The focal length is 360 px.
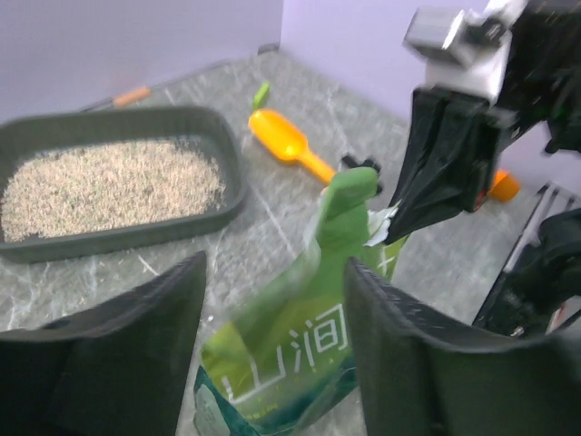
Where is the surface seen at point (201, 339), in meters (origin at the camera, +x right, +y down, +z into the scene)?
(-0.104, 0.142, 0.422)

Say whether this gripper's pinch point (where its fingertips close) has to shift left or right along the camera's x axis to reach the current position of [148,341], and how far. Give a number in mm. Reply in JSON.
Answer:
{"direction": "left", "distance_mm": 30}

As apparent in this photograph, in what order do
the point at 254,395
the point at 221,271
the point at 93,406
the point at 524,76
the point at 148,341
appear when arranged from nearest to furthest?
the point at 93,406, the point at 148,341, the point at 254,395, the point at 524,76, the point at 221,271

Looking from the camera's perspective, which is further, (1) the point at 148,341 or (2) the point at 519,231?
(2) the point at 519,231

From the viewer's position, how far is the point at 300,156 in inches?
24.56

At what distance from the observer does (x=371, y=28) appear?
2.481ft

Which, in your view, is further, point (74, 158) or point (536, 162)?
point (536, 162)

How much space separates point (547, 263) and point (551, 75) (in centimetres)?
25.3

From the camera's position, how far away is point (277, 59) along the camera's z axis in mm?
886

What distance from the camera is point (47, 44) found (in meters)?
0.575

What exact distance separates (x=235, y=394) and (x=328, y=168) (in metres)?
0.465

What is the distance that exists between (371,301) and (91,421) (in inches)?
2.82

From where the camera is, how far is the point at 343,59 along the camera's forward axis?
840mm

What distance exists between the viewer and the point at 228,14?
30.90 inches

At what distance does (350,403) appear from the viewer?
0.398 meters

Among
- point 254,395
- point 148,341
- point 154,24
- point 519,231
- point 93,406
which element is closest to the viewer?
point 93,406

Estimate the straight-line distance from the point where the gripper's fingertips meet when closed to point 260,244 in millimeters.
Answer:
373

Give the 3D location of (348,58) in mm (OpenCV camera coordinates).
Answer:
(138, -379, 829)

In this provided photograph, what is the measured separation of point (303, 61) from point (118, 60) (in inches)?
17.77

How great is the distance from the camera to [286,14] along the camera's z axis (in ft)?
2.892

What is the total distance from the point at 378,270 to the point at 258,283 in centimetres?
23.2

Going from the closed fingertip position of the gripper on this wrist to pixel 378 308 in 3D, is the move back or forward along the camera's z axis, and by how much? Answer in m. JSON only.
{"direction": "back", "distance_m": 0.056}

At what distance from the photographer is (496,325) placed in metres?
0.478

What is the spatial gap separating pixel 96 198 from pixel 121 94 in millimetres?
314

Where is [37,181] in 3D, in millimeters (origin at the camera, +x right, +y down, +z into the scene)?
(-380, -59, 531)

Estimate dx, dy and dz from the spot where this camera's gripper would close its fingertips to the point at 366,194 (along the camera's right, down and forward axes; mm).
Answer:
(49, -32, 51)

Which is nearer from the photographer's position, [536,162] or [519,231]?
[519,231]
